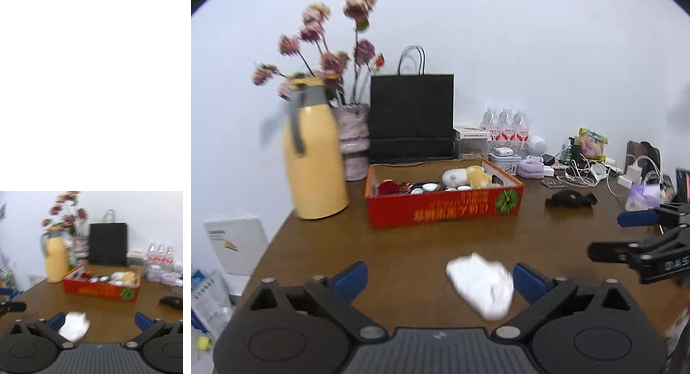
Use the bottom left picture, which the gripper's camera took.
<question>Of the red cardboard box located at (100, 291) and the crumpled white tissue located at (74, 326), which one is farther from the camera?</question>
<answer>That would be the red cardboard box.</answer>
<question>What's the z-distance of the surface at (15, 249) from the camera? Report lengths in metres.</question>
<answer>The camera is 1.234 m from the surface at (15, 249).</answer>
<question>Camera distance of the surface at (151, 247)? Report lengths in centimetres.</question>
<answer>The camera is 60.1 cm from the surface at (151, 247).</answer>
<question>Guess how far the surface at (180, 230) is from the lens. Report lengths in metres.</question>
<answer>Approximately 0.460 m.</answer>
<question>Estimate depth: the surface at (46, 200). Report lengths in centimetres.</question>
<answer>It's 76.5 cm away.</answer>
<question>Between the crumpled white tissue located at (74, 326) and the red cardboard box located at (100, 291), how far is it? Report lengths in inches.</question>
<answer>Looks like 7.0 in.</answer>
